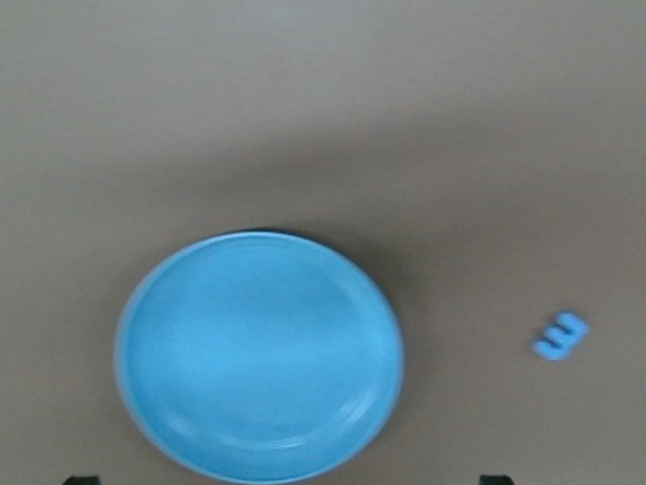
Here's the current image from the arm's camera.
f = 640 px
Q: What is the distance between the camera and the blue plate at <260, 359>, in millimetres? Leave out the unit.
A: 468
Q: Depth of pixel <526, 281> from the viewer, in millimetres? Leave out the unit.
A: 462
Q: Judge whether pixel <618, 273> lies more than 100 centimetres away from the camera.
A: no
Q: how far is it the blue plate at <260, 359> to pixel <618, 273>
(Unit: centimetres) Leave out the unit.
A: 27.0
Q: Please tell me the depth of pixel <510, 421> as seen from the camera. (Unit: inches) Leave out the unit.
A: 19.5
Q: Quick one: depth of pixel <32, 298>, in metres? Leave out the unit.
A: 0.455
